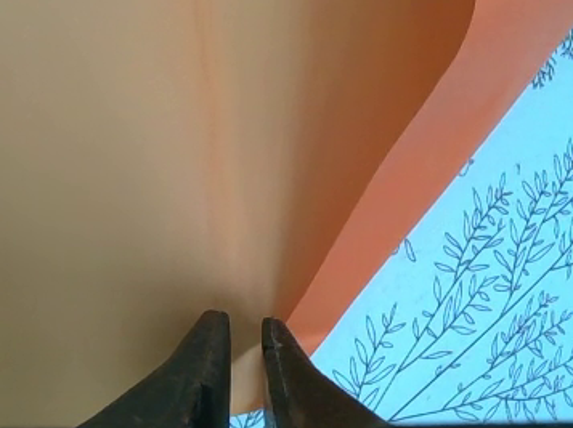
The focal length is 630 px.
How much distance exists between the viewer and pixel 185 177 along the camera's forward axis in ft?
0.473

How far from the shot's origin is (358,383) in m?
0.170

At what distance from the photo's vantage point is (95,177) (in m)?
0.135

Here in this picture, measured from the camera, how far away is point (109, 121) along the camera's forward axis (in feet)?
0.443

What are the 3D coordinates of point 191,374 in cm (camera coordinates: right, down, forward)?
(-1.6, 2.6, 10.1)

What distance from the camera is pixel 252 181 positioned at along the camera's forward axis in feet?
0.499

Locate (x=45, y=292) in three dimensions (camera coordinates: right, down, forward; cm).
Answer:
(-5.3, 1.7, 13.4)

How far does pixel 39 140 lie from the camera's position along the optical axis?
129 mm

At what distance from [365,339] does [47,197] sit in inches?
3.52

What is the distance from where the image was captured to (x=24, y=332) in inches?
5.22

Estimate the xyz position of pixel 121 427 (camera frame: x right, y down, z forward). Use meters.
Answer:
(-0.021, 0.028, 0.078)

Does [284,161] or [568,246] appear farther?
[568,246]

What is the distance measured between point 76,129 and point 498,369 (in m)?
0.139

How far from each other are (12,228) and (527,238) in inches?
5.52

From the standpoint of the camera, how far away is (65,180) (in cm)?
13.2

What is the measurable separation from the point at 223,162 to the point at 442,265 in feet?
0.227

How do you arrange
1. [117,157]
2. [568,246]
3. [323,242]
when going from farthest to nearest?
[568,246] > [323,242] > [117,157]

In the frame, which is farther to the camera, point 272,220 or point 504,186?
point 504,186

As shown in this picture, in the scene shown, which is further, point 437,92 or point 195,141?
point 437,92

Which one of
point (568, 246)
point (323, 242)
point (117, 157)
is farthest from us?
point (568, 246)

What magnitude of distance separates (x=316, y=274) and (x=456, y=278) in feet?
0.139

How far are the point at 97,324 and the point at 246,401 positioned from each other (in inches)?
1.74

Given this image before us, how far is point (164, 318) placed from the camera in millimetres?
146
